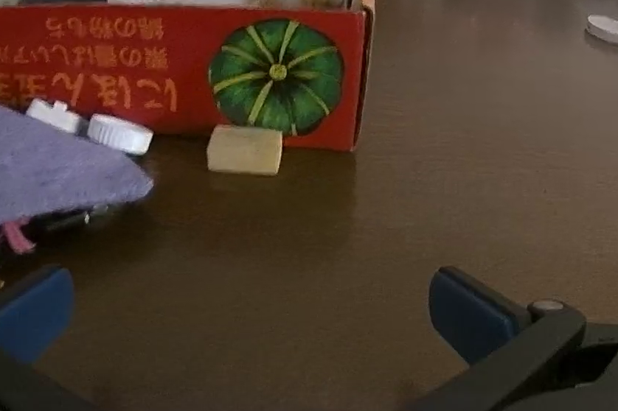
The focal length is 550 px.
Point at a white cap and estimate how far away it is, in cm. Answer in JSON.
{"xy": [122, 135], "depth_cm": 24.7}
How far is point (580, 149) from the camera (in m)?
0.260
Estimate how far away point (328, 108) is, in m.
0.247
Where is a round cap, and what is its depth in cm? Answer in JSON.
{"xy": [605, 29], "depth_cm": 38.5}
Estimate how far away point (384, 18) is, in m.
0.411
